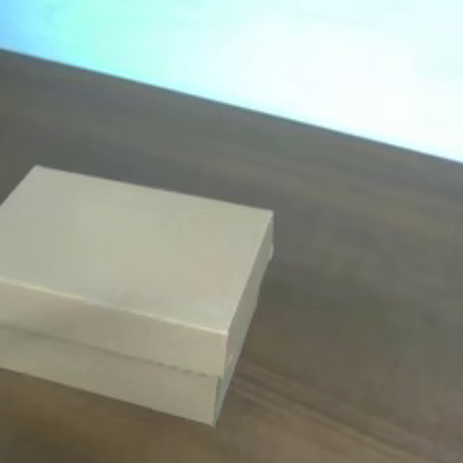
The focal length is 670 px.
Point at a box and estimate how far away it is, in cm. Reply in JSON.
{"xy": [108, 270], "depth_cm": 45.2}
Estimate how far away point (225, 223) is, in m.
0.49
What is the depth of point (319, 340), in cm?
54.8
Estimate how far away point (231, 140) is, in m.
0.77
